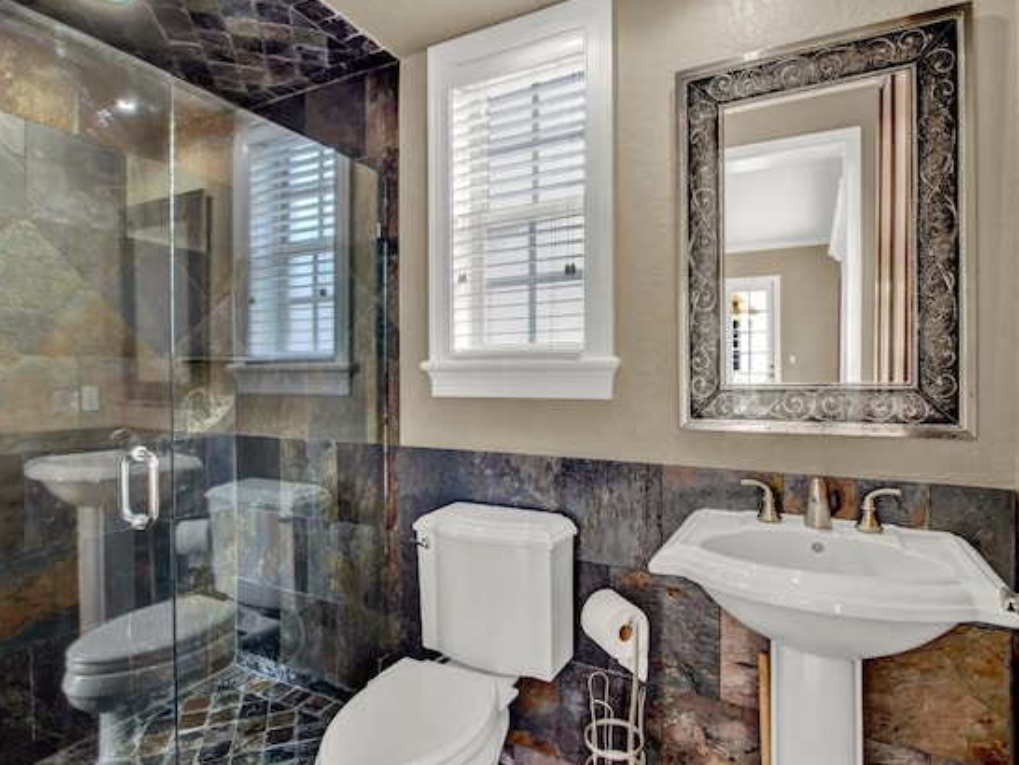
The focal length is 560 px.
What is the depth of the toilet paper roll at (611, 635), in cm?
146.9
